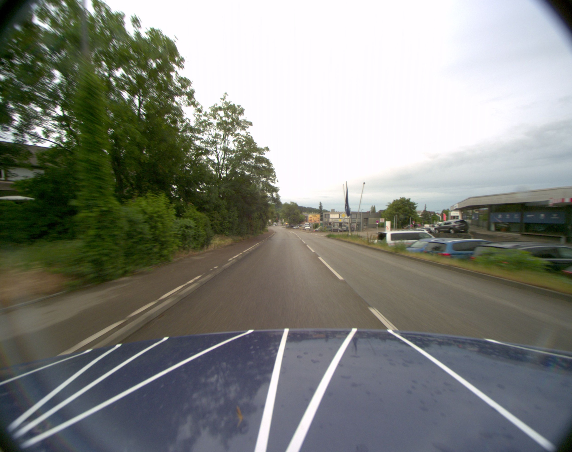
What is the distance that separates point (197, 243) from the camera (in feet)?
35.6

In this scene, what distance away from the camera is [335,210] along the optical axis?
6578 centimetres

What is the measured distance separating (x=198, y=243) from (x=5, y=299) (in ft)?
24.4

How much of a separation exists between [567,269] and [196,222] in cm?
1352

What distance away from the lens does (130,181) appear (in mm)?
13293

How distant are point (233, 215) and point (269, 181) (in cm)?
557

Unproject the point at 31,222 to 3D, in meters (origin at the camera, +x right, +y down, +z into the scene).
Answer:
(-14.46, -0.32, 11.35)

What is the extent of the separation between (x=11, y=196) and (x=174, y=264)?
2609cm

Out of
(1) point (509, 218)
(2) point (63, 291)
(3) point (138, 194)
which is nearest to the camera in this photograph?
(2) point (63, 291)

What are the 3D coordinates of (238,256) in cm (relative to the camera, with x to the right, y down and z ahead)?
(-269, 153, 1096)

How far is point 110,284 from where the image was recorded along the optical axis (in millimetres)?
5339

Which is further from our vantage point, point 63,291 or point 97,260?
point 97,260

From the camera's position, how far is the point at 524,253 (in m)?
5.59

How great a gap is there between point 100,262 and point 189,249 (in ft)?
17.4

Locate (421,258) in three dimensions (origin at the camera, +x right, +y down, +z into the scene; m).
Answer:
(5.49, 1.25, 8.23)

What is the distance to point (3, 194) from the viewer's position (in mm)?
19769

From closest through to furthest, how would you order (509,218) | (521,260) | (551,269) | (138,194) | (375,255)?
(551,269) → (521,260) → (375,255) → (138,194) → (509,218)

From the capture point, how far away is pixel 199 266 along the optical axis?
8158 mm

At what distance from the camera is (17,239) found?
418 inches

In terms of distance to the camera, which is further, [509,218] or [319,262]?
[509,218]

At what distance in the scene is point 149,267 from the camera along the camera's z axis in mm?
7160

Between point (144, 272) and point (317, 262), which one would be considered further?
point (317, 262)

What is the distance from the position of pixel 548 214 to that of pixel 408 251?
18.8m
